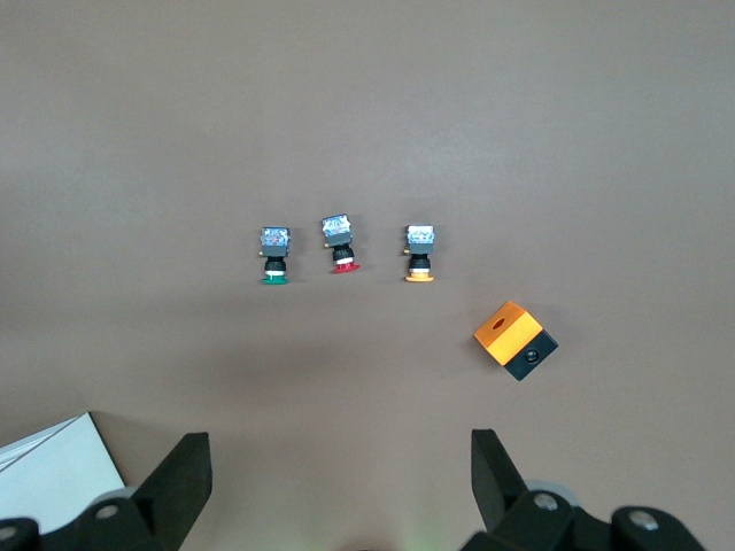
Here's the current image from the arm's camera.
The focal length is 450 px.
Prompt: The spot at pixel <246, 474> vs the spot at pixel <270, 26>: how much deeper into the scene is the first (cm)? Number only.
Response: 9.6

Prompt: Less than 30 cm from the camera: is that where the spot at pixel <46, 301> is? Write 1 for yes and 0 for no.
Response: 0

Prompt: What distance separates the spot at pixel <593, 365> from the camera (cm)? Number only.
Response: 65.4

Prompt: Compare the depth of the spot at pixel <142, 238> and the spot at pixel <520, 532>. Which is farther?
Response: spot at pixel <142, 238>

